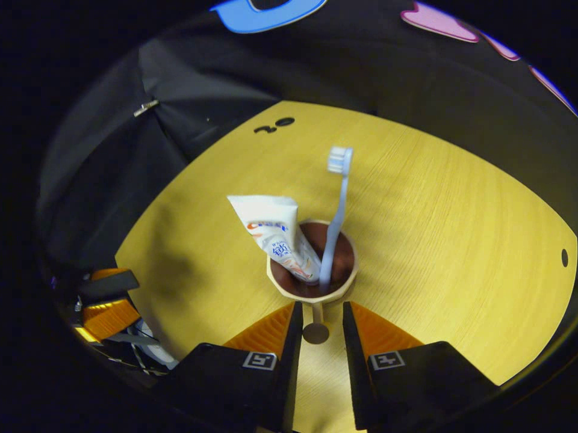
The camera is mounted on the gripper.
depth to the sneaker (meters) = Not in this picture
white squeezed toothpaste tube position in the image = (276,231)
